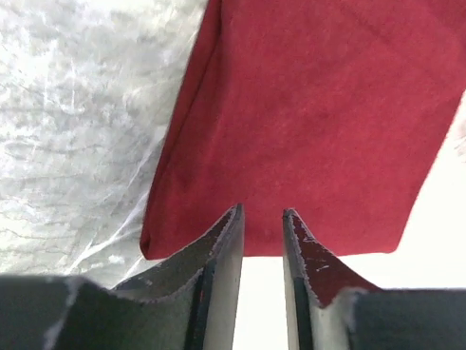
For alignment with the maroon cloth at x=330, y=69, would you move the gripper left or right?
right
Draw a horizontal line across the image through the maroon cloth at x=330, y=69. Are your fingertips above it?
no
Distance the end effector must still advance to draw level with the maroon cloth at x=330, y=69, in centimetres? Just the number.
10.7
